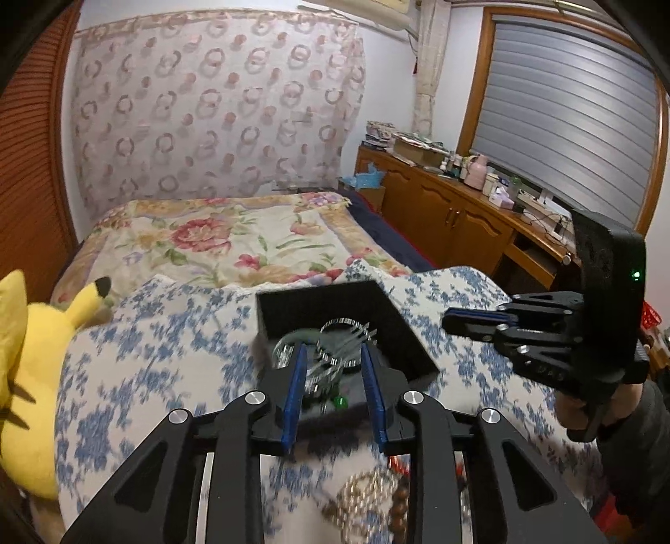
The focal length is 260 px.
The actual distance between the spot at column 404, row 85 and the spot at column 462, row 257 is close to 5.6 feet.
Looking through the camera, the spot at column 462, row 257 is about 4.6 feet away.
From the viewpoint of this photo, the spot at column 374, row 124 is 6.3 feet away.
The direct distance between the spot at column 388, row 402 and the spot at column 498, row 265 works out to 4.8 feet.
